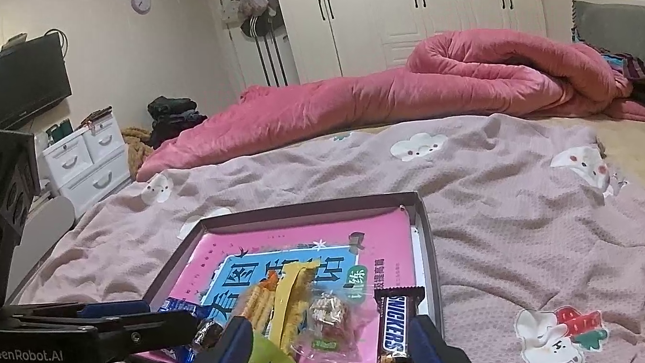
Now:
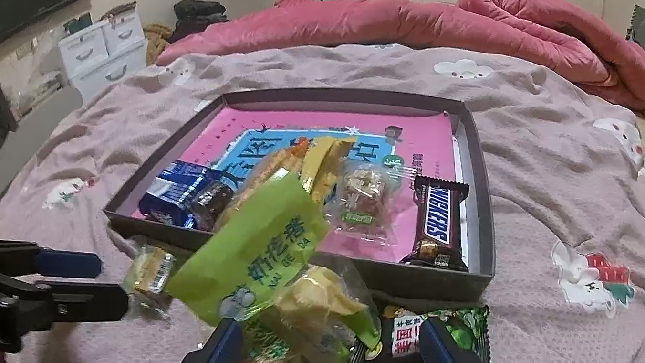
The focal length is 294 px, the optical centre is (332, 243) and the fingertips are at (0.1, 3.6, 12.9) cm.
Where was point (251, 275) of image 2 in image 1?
out of view
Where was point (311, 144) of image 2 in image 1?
[280, 277]
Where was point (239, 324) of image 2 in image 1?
out of view
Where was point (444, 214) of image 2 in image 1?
[400, 325]
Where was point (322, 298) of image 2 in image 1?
out of view
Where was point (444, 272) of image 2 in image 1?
out of view
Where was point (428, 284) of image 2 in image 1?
out of view
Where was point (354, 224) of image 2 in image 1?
[323, 350]
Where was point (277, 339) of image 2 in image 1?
out of view
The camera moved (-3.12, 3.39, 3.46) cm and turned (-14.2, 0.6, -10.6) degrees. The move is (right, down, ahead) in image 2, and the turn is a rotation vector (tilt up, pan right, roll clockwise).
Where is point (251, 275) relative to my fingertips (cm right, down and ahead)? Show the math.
Match in image 1: out of view, so can't triangulate
Depth ≈ 12.4 cm
Right of the camera = (x - centre x) · depth / focal length = (251 - 332) · 12.4 / 294 = -3.4 cm
Down from the camera = (y - centre y) · depth / focal length = (275 - 243) · 12.4 / 294 = 1.3 cm
From the fingertips = (right, down, depth) - fingertips = (-3.4, 1.3, 12.4) - (0.1, 3.6, 12.9) = (-3.5, -2.3, -0.5) cm
Would closing now pinch that exact spot? no
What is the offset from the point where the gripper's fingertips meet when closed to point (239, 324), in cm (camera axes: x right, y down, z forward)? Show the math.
Match in image 1: out of view, so can't triangulate
Depth ≈ 12.2 cm
Right of the camera ≈ -4.1 cm
Down from the camera ≈ 3.6 cm
From the fingertips = (right, down, depth) - fingertips = (-4.1, 3.6, 12.2) - (0.1, 3.6, 12.9) = (-4.2, 0.0, -0.7) cm
Would closing now pinch that exact spot? maybe
